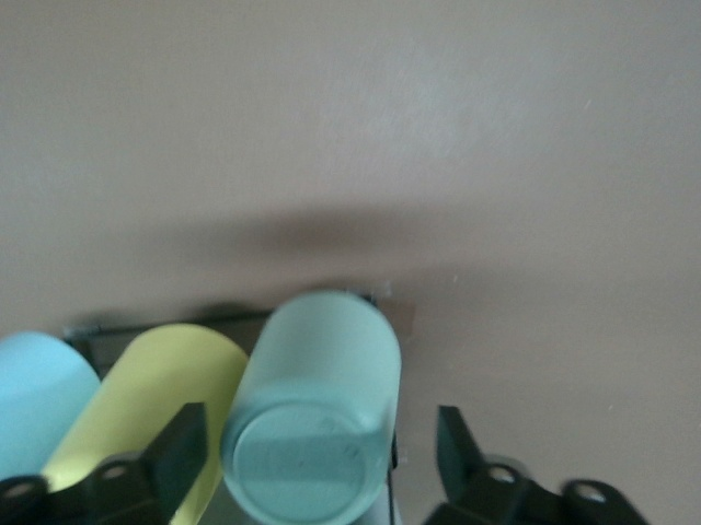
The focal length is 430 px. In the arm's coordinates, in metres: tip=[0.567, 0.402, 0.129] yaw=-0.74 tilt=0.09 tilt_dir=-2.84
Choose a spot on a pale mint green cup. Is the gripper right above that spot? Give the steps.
Pale mint green cup: at (319, 428)
Spot straight below the gripper: (325, 418)
Gap right in the image: about 0.000 m
Gap up in the image: about 0.008 m (measured in the arm's xy plane; from this camera angle, the point appears below the landing spot)
Image right, in the arm's axes = (cos(yaw), sin(yaw)) = (cos(-0.74), sin(-0.74)) = (0.738, -0.674)
Image up, in the arm's axes = (-sin(yaw), cos(yaw)) = (0.674, 0.738)
Move = gap right * image right + gap up * image up = 0.000 * (0.738, -0.674) + 0.008 * (0.674, 0.738) = (0.005, 0.006) m
Target = tip + move = (0.567, 0.402) + (0.005, 0.006) = (0.572, 0.408) m
Distance to move = sqrt(0.005^2 + 0.006^2) = 0.008 m
Lined up (within 0.02 m)? 0.008 < 0.02, so yes
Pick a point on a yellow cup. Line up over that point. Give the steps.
Yellow cup: at (144, 399)
Spot straight below the gripper: (325, 418)
Gap right in the image: about -0.075 m
Gap up in the image: about 0.003 m
Image right, in the arm's axes = (cos(yaw), sin(yaw)) = (cos(-0.74), sin(-0.74)) = (0.738, -0.674)
Image up, in the arm's axes = (-sin(yaw), cos(yaw)) = (0.674, 0.738)
Move = gap right * image right + gap up * image up = -0.075 * (0.738, -0.674) + 0.003 * (0.674, 0.738) = (-0.053, 0.053) m
Target = tip + move = (0.567, 0.402) + (-0.053, 0.053) = (0.514, 0.455) m
Distance to move = sqrt((-0.053)^2 + 0.053^2) = 0.075 m
Already lined up (within 0.02 m)? 0.075 >= 0.02, so no
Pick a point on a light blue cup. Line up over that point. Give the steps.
Light blue cup: at (38, 387)
Spot straight below the gripper: (325, 418)
Gap right in the image: about -0.140 m
Gap up in the image: about -0.005 m (measured in the arm's xy plane; from this camera angle, the point appears above the landing spot)
Image right, in the arm's axes = (cos(yaw), sin(yaw)) = (cos(-0.74), sin(-0.74)) = (0.738, -0.674)
Image up, in the arm's axes = (-sin(yaw), cos(yaw)) = (0.674, 0.738)
Move = gap right * image right + gap up * image up = -0.140 * (0.738, -0.674) + (-0.005) * (0.674, 0.738) = (-0.107, 0.091) m
Target = tip + move = (0.567, 0.402) + (-0.107, 0.091) = (0.460, 0.493) m
Distance to move = sqrt((-0.107)^2 + 0.091^2) = 0.140 m
Already lined up (within 0.02 m)? 0.140 >= 0.02, so no
